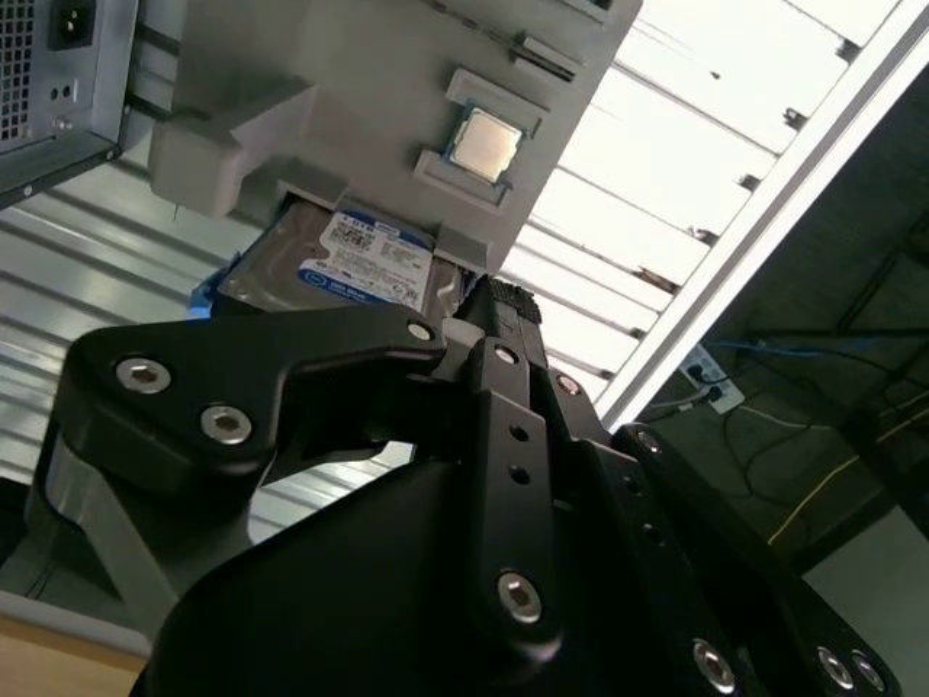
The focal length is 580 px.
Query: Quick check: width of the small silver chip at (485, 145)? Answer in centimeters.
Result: About 3.4 centimeters.
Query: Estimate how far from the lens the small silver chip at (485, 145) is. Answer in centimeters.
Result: Somewhere near 32.2 centimeters.
